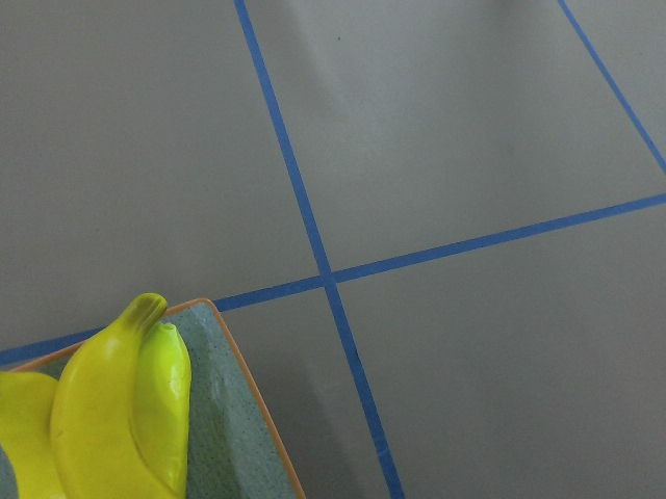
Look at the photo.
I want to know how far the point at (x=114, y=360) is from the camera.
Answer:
258mm
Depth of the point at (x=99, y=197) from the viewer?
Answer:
391mm
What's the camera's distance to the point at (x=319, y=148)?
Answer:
450mm
